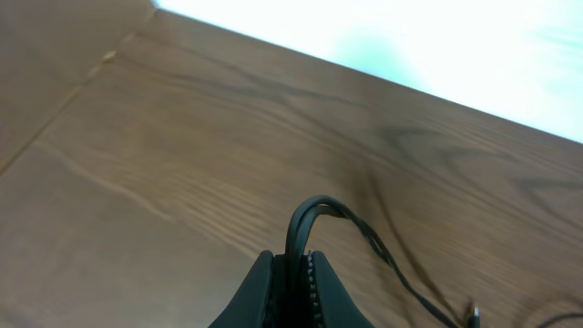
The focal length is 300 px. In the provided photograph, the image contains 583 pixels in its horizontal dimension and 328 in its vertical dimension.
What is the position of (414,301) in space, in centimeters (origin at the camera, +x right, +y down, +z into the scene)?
(14.7, 16.6, 35.7)

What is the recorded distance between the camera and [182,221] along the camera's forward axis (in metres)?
0.410

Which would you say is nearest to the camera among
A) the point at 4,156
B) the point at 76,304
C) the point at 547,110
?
the point at 76,304

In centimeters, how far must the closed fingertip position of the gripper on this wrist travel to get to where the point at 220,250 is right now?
32.2

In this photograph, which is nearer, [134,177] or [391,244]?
[391,244]

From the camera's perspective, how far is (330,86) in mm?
498

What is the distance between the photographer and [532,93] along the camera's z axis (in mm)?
403

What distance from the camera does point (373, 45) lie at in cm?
45.0

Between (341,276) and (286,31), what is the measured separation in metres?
0.398

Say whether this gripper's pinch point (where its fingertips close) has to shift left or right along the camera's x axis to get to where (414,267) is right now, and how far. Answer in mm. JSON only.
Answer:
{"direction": "right", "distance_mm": 153}

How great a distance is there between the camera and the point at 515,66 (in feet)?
1.249

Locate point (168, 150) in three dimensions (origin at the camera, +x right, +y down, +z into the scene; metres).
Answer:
(-0.193, -0.021, 0.458)

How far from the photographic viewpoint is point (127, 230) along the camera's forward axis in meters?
0.408

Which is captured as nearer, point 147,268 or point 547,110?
point 147,268

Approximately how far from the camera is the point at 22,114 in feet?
1.504

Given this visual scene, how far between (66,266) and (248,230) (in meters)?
0.248

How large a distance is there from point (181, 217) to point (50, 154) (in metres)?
0.252

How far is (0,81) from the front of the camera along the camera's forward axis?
0.418 meters

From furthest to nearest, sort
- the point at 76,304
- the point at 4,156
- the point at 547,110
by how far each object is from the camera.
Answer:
1. the point at 4,156
2. the point at 547,110
3. the point at 76,304

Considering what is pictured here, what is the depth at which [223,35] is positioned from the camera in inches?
21.93

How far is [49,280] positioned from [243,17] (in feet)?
1.615

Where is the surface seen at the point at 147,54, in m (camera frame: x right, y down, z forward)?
(-0.273, -0.205, 0.548)

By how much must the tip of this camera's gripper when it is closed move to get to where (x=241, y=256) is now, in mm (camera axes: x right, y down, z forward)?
(-67, 87, 292)

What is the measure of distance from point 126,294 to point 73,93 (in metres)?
0.365

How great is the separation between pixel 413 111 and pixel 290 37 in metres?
0.242

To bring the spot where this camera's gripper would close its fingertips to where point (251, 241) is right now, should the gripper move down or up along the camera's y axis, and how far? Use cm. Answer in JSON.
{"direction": "down", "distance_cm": 7.0}

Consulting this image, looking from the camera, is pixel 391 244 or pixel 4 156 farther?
pixel 4 156
